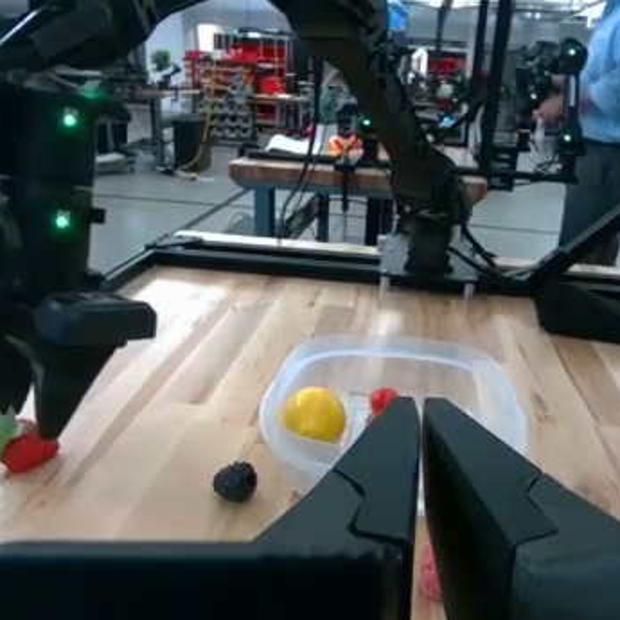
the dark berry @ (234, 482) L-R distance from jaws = 9.7 centimeters left
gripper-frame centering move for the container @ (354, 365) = 3.1 centimeters left, then 15.6 centimeters down
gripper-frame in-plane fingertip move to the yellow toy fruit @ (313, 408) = 5.4 centimeters left, then 13.7 centimeters down
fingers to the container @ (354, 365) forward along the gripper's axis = 38.3 centimeters
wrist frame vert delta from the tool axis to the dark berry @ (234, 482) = 15.6 centimeters down
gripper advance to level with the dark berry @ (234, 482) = 20.5 centimeters
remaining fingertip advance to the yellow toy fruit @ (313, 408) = 26.4 centimeters
